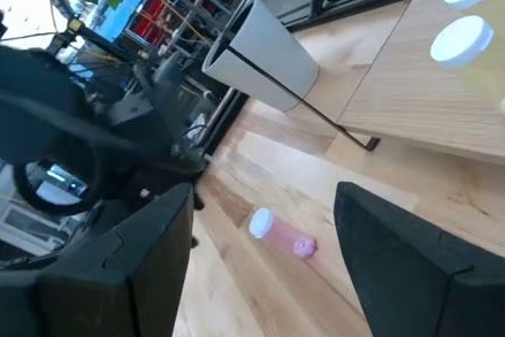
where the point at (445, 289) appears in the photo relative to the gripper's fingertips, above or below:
Below.
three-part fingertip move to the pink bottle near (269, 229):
Right 23 mm, down 139 mm and forward 188 mm.
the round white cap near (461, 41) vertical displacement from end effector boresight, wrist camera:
Up 36 mm.
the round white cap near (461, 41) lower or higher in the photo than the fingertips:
Higher.
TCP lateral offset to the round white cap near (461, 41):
Right 101 mm.
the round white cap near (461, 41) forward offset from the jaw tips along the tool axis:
90 mm.
